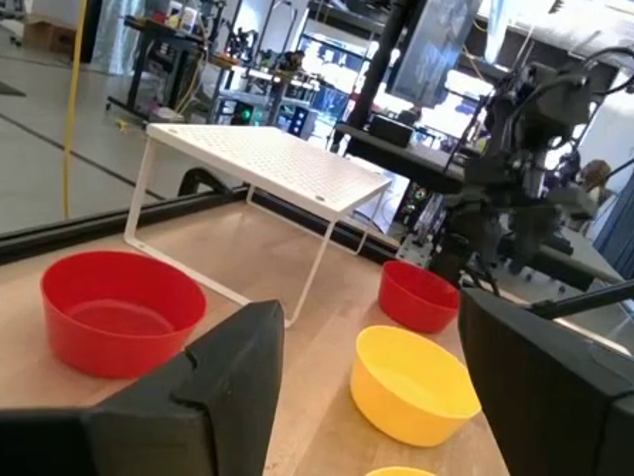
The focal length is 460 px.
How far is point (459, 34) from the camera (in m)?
1.424
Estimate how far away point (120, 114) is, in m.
4.491
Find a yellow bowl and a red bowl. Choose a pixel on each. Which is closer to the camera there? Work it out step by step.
Yellow bowl: pixel (408, 403), depth ≈ 34.8 cm
Red bowl: pixel (125, 305), depth ≈ 39.4 cm
Compare the depths: 34.8 < 39.4
Answer: yellow bowl
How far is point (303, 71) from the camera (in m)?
4.239
